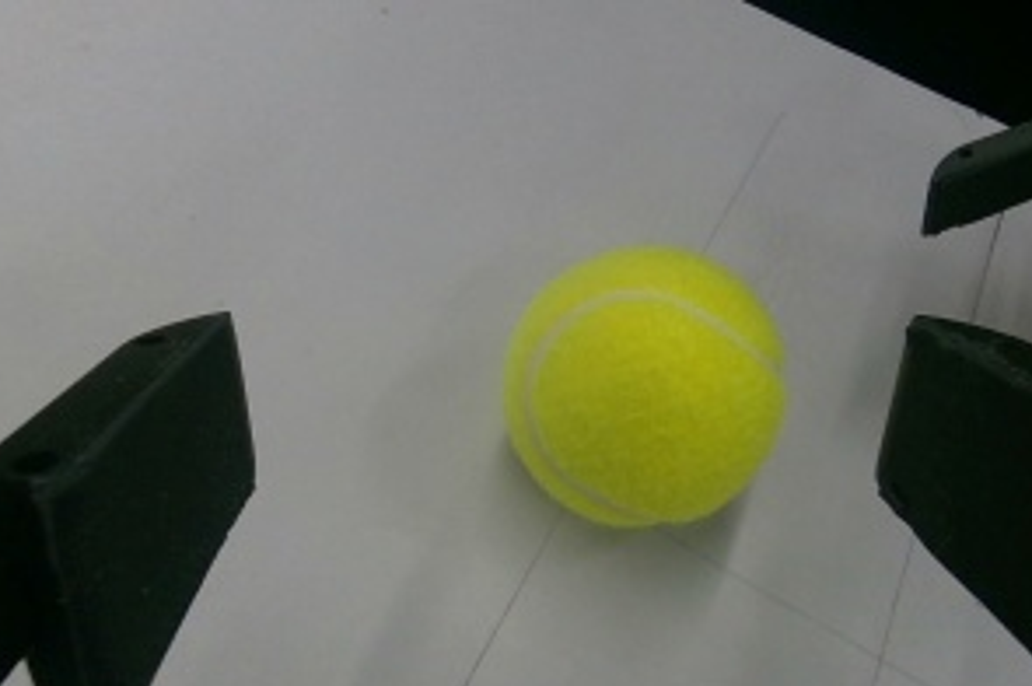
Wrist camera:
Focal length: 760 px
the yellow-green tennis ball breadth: 6cm.
